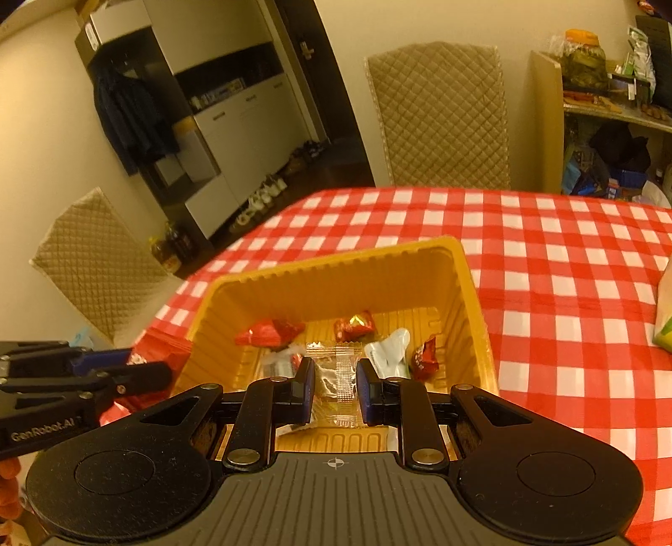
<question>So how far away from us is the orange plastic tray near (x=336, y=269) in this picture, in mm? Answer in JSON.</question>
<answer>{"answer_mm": 305}</answer>
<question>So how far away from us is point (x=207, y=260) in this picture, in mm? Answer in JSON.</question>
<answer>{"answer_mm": 2048}</answer>
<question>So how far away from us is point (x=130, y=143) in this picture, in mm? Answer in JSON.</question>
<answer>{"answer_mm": 1542}</answer>
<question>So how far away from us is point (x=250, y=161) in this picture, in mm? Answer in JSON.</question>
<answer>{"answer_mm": 2294}</answer>
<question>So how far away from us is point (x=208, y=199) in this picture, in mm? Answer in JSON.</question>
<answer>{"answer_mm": 2034}</answer>
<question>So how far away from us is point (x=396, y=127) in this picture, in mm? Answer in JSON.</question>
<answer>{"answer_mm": 912}</answer>
